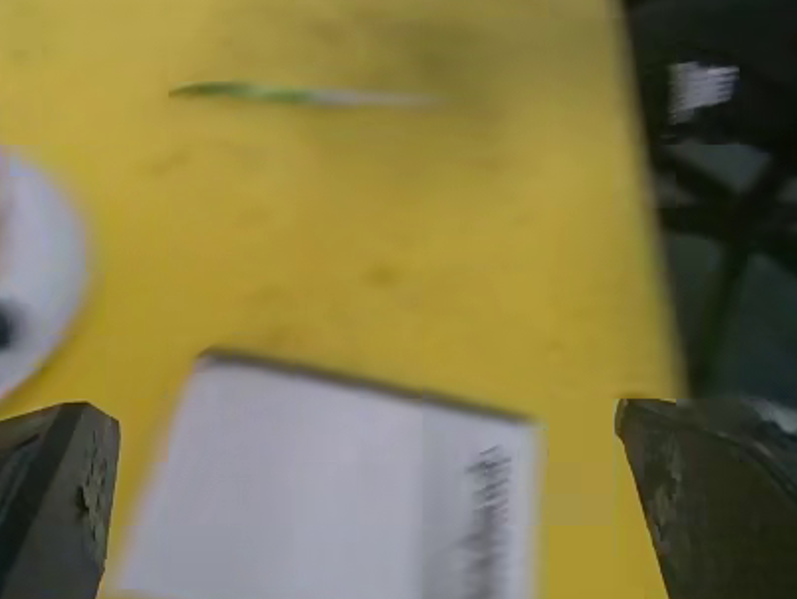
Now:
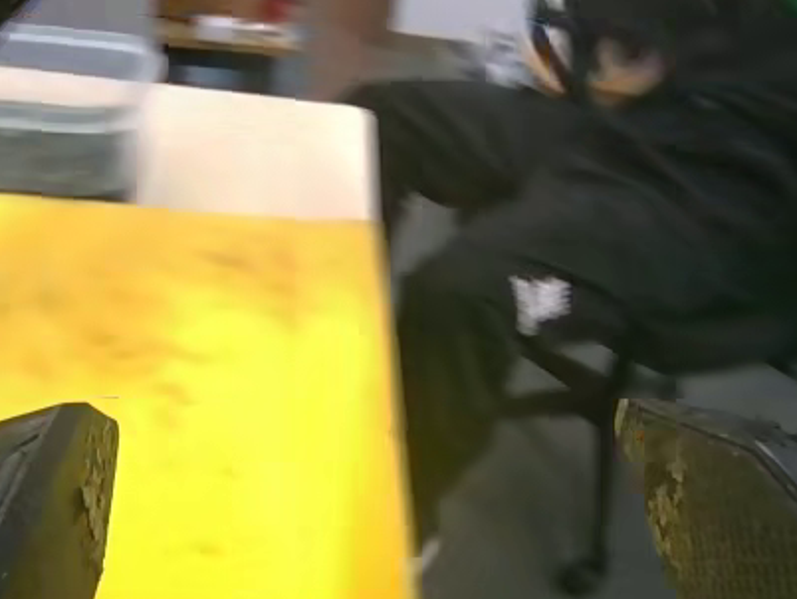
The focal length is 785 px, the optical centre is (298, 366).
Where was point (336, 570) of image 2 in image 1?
[585, 181]
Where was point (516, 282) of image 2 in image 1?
[674, 70]
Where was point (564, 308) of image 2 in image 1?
[727, 101]
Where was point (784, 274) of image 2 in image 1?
out of view
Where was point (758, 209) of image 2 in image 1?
out of view
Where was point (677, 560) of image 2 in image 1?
on the gripper
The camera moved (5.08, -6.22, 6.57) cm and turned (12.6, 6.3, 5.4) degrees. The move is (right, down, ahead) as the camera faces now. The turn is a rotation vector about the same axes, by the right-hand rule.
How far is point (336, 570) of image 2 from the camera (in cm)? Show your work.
In image 1: (585, 181)
Lens distortion: small
With the camera's turn undone = (585, 181) rotated by (-12.6, -6.3, -5.4) degrees = (474, 339)
Shift in y = 339 - 570 = -231 px
Pixels from centre = 339 - 366 = -27 px
Depth = (focal length * move down - pixels from centre * move ahead) / shift = (785 * (-6.22) - (-27) * 6.57) / (-231) = (-4882.7 - (-177.39)) / (-231) = -4705.31 / (-231) = 20.4 cm
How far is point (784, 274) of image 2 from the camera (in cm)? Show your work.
In image 1: out of view, so can't triangulate
Depth by eye ~ 87.4 cm
